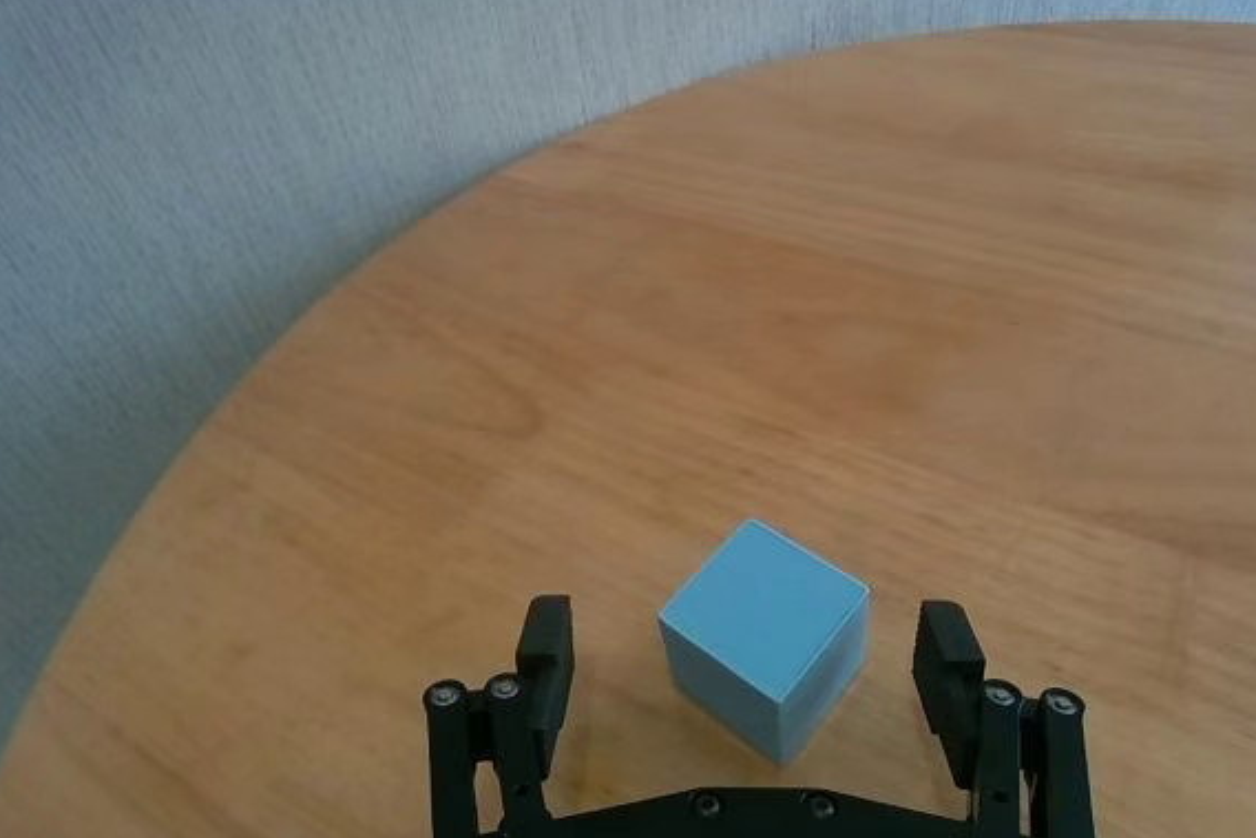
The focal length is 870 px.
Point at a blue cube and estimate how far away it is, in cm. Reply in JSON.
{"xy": [768, 626], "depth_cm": 16.5}
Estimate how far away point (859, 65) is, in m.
0.393
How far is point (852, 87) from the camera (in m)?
0.380
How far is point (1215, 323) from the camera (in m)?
0.254
